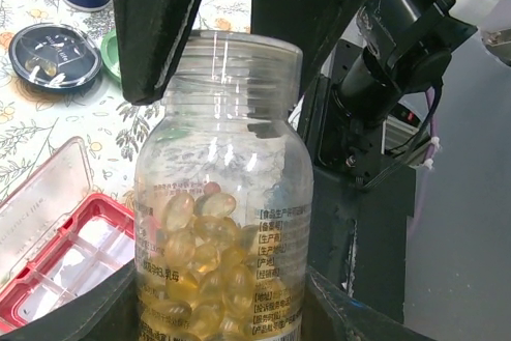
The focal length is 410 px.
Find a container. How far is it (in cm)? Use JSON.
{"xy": [223, 169], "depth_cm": 9.6}
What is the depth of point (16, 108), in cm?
33.4
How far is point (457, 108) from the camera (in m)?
0.514
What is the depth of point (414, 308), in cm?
36.2
